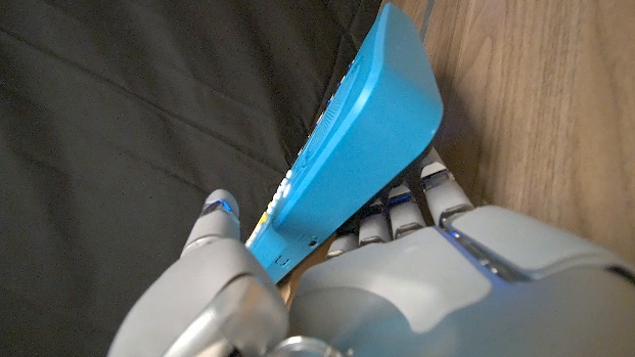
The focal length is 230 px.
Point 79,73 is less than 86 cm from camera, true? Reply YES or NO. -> YES
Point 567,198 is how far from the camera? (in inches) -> 3.9 in
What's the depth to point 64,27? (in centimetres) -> 46.7 cm
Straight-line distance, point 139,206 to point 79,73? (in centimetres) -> 26.4 cm
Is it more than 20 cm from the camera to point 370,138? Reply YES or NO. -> NO
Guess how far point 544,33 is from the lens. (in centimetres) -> 14.1 cm
